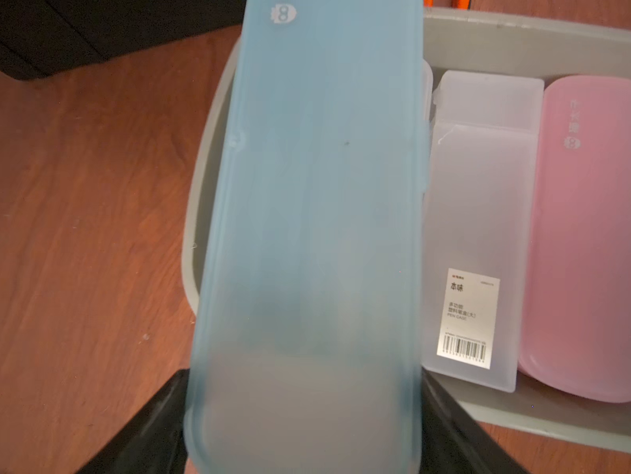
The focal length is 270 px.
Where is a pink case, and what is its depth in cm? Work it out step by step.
Pixel: (595, 221)
Edges: (581, 395), (610, 77)
Apparent size = √((610 − 581)² + (395 − 77)²) = 319 px
True size ≈ 22.0 cm
Distance from the camera = focal length × true size / apparent size = 270 × 22.0 / 319 = 18.6 cm
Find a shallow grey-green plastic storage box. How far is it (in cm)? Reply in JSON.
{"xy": [547, 50], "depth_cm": 20.4}
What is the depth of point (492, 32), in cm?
20.3
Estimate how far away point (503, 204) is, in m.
0.20
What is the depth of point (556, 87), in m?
0.20
